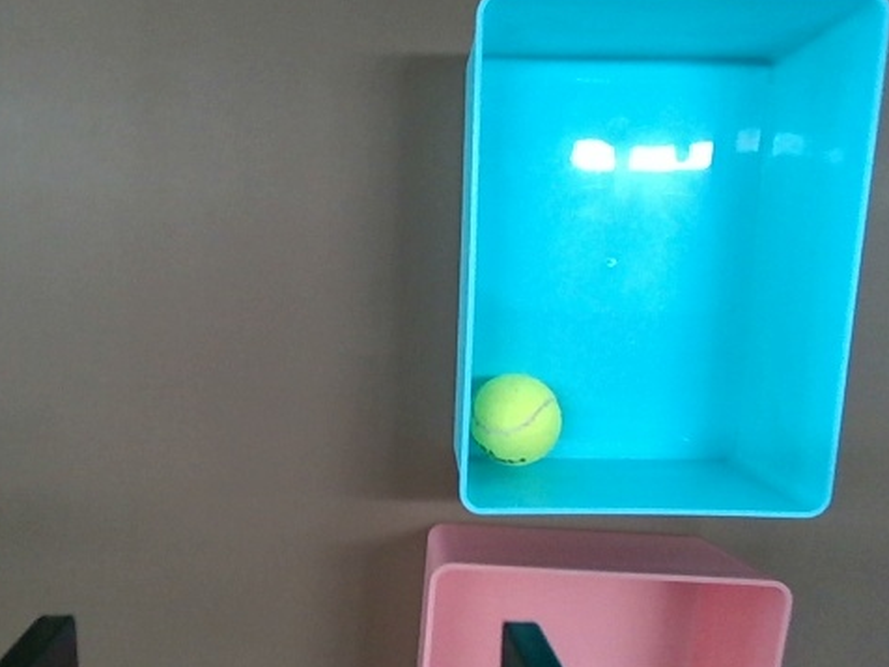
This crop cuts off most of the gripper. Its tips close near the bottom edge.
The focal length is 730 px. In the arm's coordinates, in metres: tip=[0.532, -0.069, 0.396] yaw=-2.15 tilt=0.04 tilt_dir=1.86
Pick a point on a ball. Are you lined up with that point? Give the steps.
Ball: pixel (518, 419)
Going straight down, the gripper lands at: (337, 376)
Offset right in the picture: about 0.128 m
Offset up in the picture: about -0.024 m
Picture right, in the arm's axes = (cos(yaw), sin(yaw)) = (cos(-2.15), sin(-2.15)) = (-0.547, -0.837)
Picture up, in the arm's axes = (-sin(yaw), cos(yaw)) = (0.837, -0.547)
Move = offset right * picture right + offset up * picture up = 0.128 * (-0.547, -0.837) + (-0.024) * (0.837, -0.547) = (-0.090, -0.094) m
Goal = tip + move = (0.532, -0.069) + (-0.090, -0.094) = (0.442, -0.163) m
Distance to move = sqrt((-0.090)^2 + (-0.094)^2) = 0.130 m
Lined up (within 0.02 m)? 0.130 >= 0.02, so no
